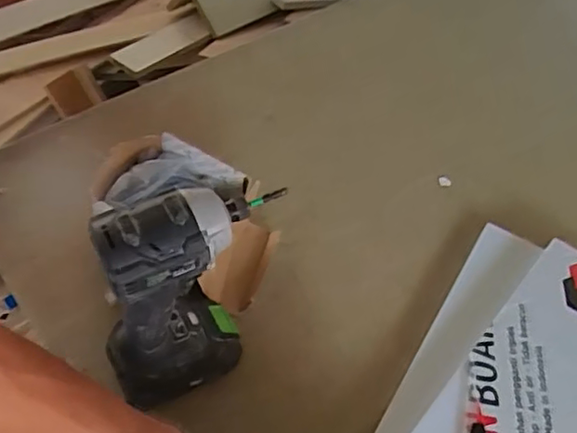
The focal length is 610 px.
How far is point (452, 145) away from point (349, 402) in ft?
1.27

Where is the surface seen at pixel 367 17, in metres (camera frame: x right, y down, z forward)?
(0.116, -0.299, 0.930)

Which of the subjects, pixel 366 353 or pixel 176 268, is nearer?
pixel 176 268

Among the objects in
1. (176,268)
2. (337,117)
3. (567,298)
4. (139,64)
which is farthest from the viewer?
(139,64)

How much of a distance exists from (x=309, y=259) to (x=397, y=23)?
0.43m

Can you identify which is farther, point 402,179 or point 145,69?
point 145,69

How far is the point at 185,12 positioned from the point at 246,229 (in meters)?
0.84

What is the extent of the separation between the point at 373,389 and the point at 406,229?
0.710ft

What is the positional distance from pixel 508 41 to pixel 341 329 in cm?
52.1

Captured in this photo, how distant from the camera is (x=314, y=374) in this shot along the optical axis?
0.61 metres

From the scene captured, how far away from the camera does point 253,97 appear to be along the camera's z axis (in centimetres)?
83.2

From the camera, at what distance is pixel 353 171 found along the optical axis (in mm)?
796

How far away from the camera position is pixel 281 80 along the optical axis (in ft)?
2.84

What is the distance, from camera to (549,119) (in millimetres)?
819

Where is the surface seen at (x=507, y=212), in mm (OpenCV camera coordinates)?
(262, -5, 766)

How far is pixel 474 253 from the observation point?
708mm

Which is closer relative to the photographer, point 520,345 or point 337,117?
point 520,345

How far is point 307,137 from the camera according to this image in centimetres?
82.2

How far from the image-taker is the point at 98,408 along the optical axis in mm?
419

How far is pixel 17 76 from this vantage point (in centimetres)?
122.2

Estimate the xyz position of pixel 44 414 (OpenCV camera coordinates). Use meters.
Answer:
(-0.162, 0.132, 0.386)

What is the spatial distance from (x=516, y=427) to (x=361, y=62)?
21.16 inches

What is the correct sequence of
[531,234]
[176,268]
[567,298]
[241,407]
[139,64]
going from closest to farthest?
1. [176,268]
2. [241,407]
3. [567,298]
4. [531,234]
5. [139,64]
